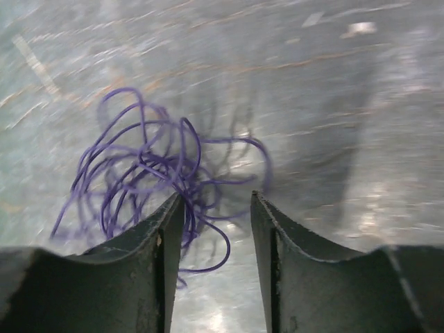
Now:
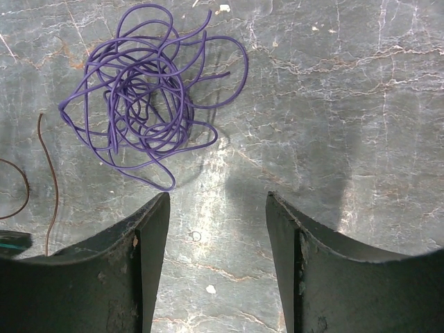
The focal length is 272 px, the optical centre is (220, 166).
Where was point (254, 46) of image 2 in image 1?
[417, 88]
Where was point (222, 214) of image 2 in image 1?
hidden
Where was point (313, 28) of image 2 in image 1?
out of view
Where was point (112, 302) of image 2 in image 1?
on the gripper
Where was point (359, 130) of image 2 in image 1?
out of view
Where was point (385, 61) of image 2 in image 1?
out of view
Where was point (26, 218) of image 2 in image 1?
hidden
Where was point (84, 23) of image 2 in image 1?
[145, 49]
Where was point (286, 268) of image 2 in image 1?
on the gripper
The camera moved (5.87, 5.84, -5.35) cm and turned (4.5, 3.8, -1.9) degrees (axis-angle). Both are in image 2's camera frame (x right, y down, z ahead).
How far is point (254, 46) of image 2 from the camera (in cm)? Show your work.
Same point in image 1: (417, 88)
Lens distortion: small
With the camera's turn undone = (417, 88) rotated by (-4.5, -3.8, 1.9) degrees = (390, 119)
Parallax in x = 390 - 254 = 136 px
Pixels from centre = 390 - 220 = 170 px
Depth = (focal length · move right - pixels from centre · move ahead) / parallax = (272 · 5.87 - 170 · (-5.35)) / 136 = (1596.64 - (-909.5)) / 136 = 2506.14 / 136 = 18.4 cm
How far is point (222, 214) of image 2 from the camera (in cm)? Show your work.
Same point in image 1: hidden, so can't triangulate
Depth ≈ 19.6 cm
